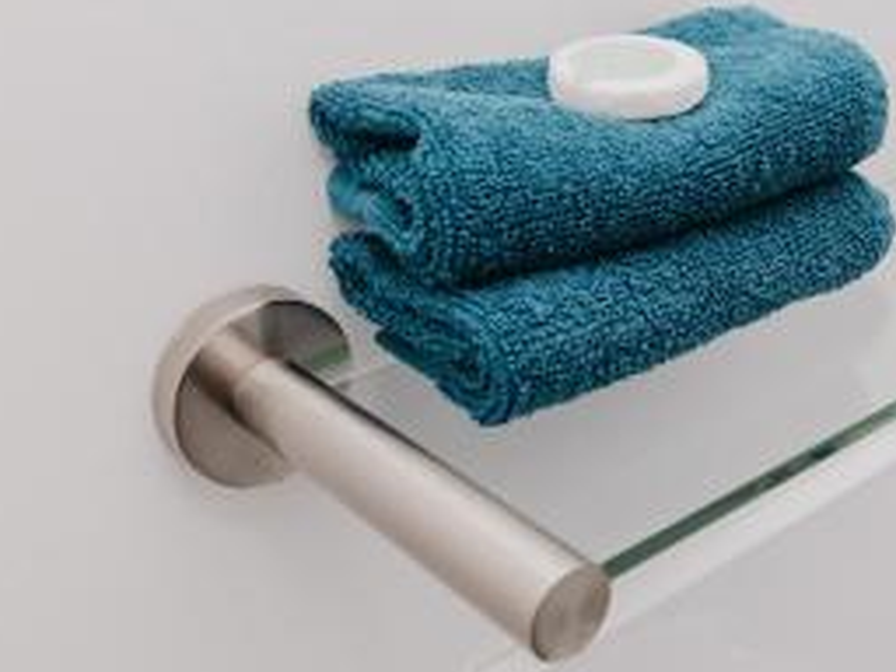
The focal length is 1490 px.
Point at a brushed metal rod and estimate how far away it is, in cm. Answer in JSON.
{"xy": [362, 467], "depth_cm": 37.5}
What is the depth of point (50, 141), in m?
0.39
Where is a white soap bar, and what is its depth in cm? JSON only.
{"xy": [628, 78], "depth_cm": 45.2}
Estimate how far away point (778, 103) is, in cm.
43.4
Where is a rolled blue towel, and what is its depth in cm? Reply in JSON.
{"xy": [586, 169], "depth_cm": 39.3}
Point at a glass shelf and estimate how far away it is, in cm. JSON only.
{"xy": [869, 334], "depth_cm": 50.0}
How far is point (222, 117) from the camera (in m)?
0.42
